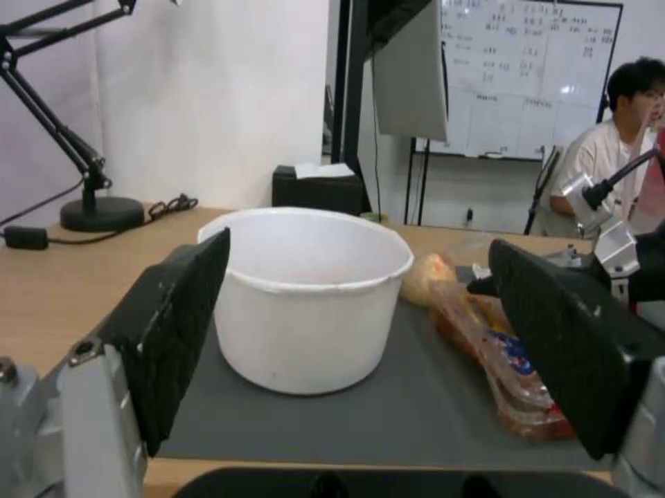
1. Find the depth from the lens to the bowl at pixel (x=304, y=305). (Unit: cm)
25.6 cm.
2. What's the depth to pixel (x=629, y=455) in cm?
6.9 cm.
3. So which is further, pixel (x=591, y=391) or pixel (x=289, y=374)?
Pixel (x=289, y=374).
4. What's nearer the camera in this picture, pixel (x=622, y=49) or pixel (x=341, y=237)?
Pixel (x=341, y=237).
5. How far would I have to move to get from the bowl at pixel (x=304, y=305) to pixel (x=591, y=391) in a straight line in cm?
19.8 cm.
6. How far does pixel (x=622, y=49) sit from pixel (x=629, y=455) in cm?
357.5 cm.
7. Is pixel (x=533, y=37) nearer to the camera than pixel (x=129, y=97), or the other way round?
Pixel (x=129, y=97).
